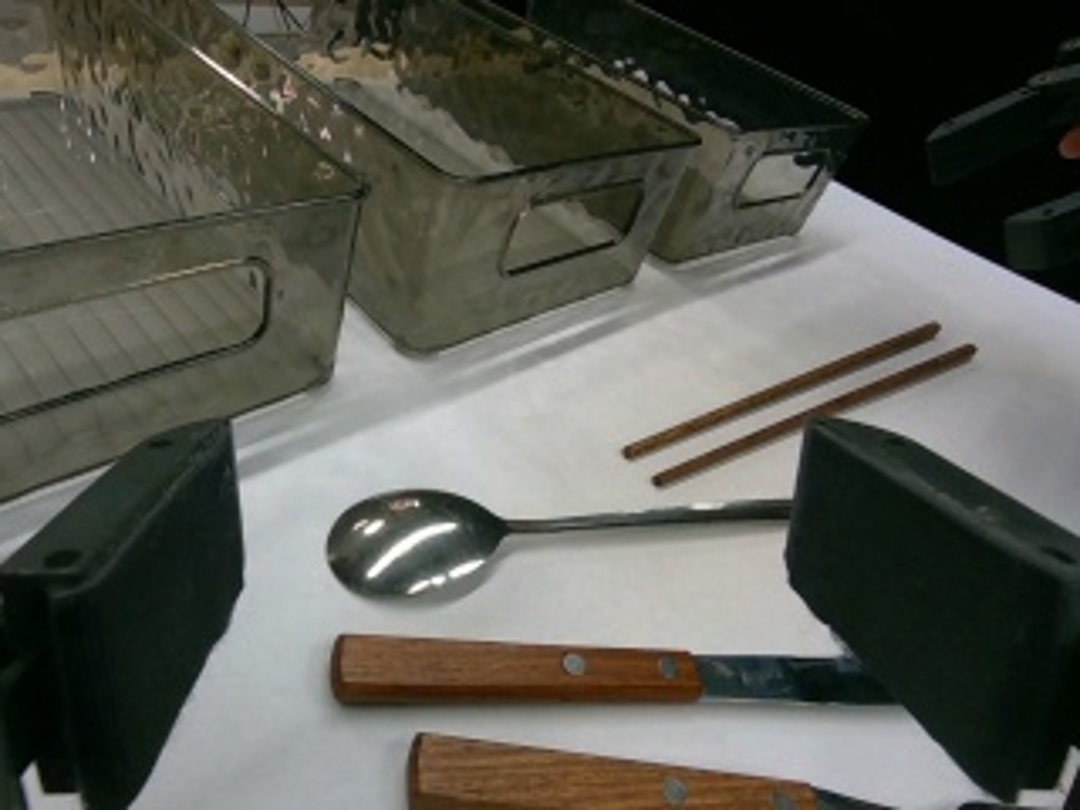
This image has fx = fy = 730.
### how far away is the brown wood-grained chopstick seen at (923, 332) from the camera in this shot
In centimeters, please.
I'd estimate 40.2 cm.

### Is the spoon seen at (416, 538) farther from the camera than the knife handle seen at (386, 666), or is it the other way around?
The spoon lies farther out.

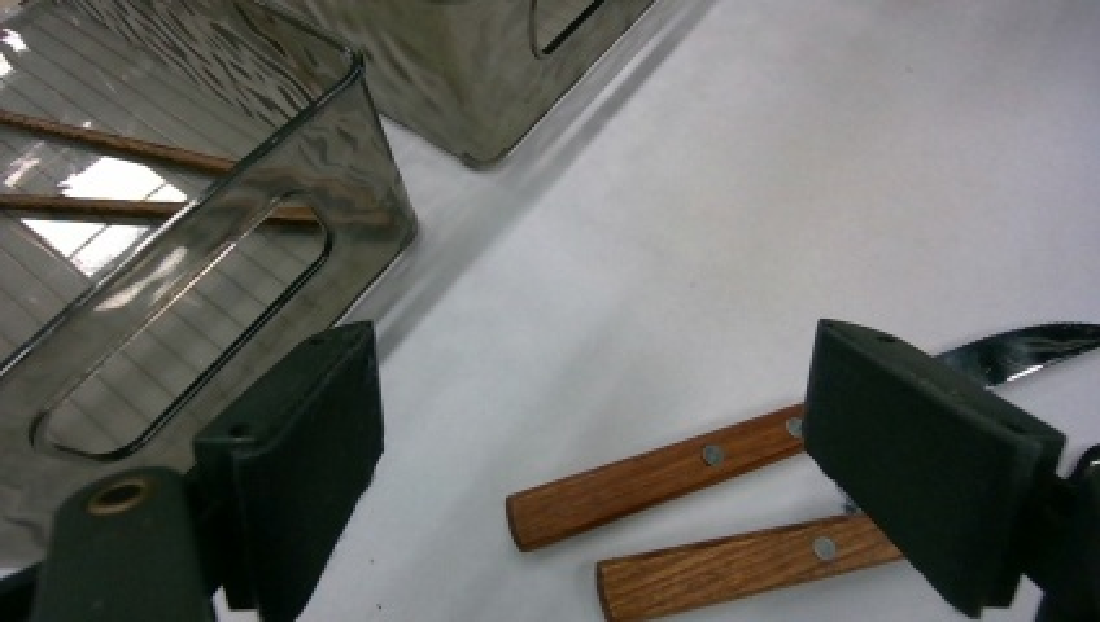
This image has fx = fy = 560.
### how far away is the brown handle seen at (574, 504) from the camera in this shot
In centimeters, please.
I'd estimate 15.9 cm.

